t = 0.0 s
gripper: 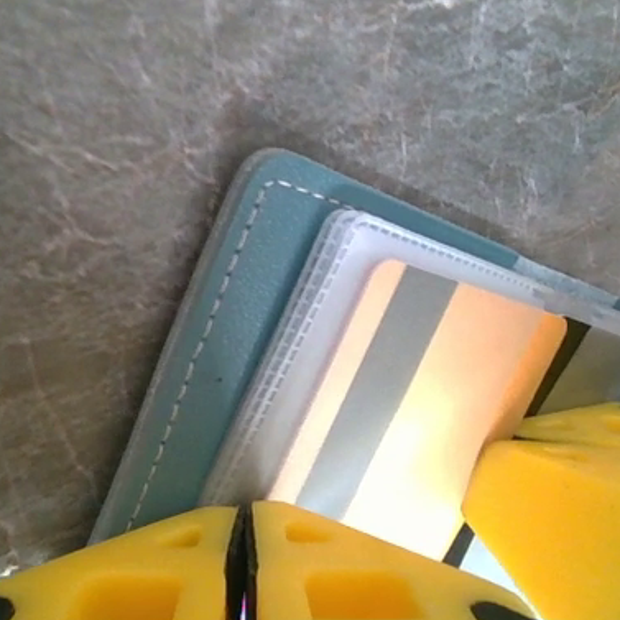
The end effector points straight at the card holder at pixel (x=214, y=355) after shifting 0.3 cm to the left and 2.9 cm up.
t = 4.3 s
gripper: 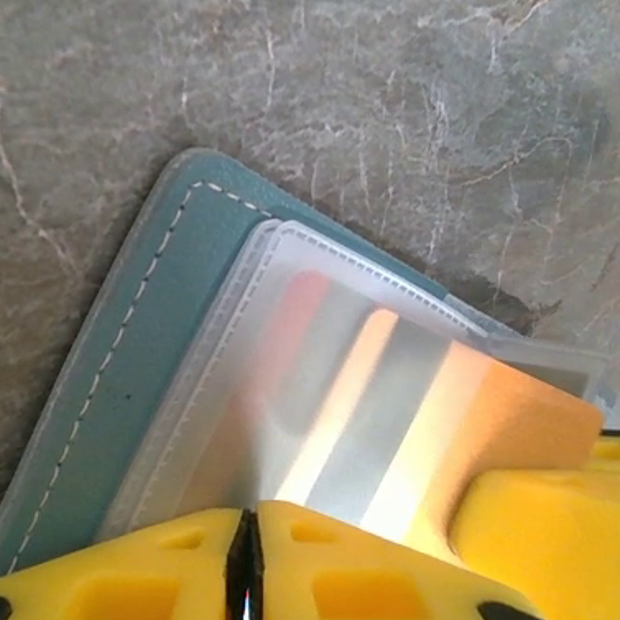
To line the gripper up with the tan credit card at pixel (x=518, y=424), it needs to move 4.9 cm to the right.
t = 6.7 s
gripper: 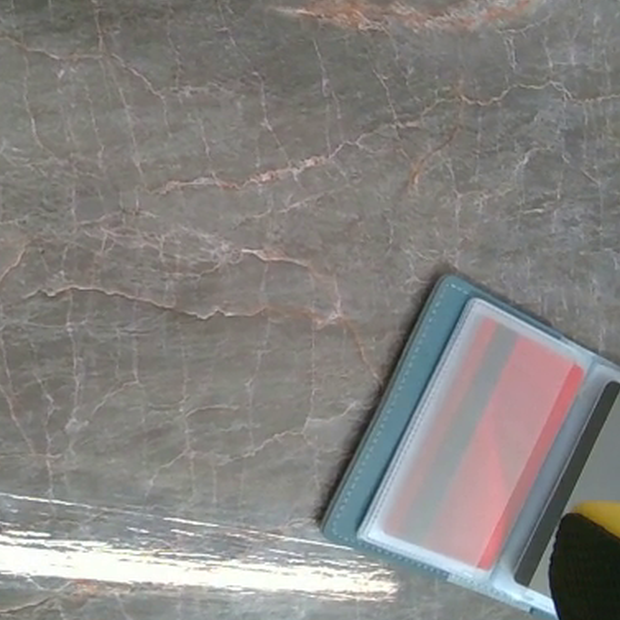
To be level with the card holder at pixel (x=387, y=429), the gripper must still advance 11.9 cm.
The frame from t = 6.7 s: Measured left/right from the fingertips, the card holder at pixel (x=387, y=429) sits 5.3 cm to the right.
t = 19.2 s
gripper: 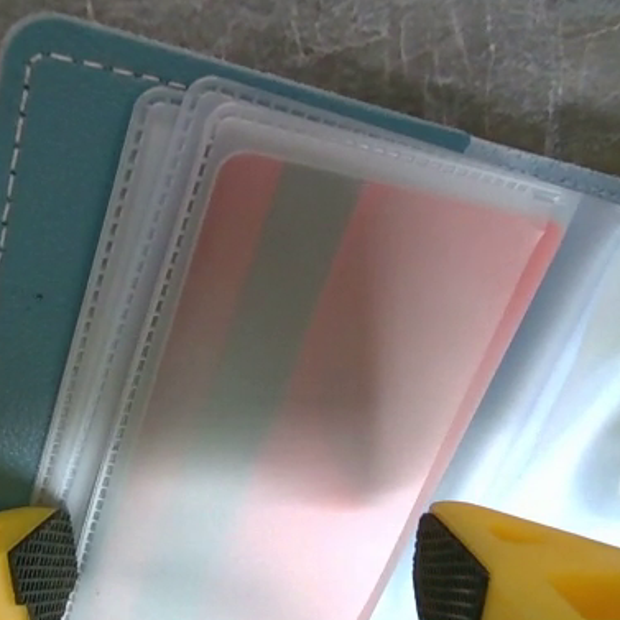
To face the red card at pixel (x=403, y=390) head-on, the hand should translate 2.4 cm to the right and 1.7 cm up.
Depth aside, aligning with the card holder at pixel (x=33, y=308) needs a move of 2.5 cm to the left and 3.6 cm up.
